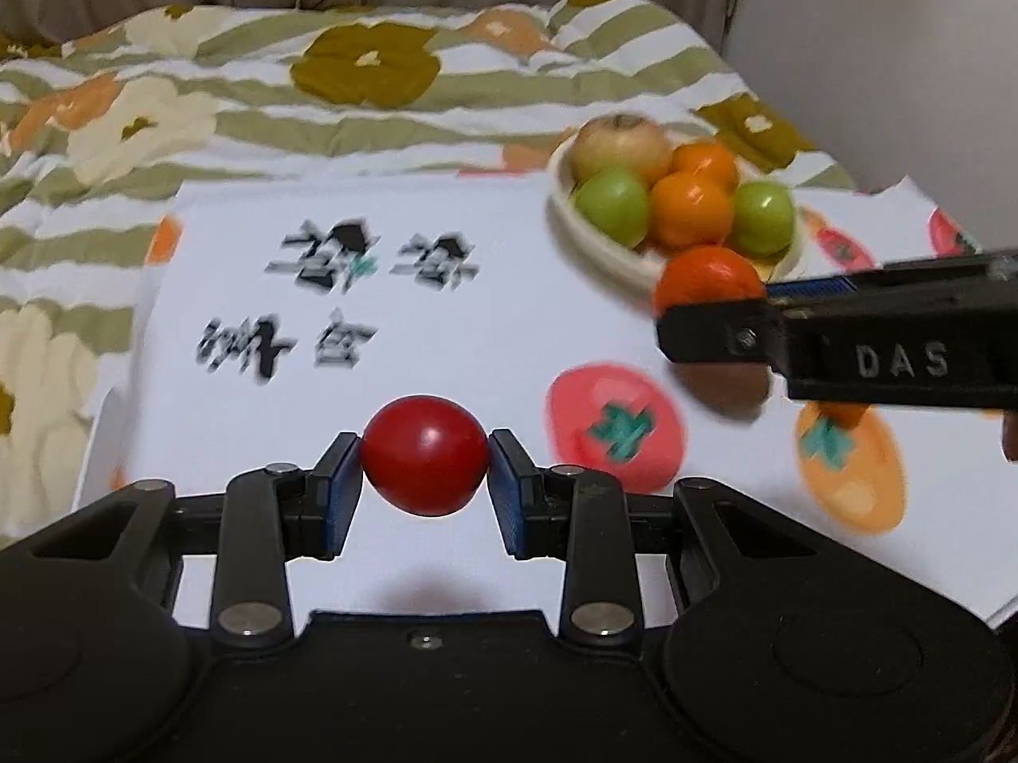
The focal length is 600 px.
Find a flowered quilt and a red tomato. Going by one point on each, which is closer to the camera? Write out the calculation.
Flowered quilt: pixel (34, 172), depth ~ 76.2 cm
Red tomato: pixel (425, 454), depth ~ 13.3 cm
Compare the depths: 13.3 < 76.2
Answer: red tomato
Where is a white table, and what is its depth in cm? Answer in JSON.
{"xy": [243, 268], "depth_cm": 36.8}
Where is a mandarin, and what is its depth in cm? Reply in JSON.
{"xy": [708, 278], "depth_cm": 17.2}
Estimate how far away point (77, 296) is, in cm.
61.6
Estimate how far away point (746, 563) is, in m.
0.068
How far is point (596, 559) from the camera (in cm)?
7.5
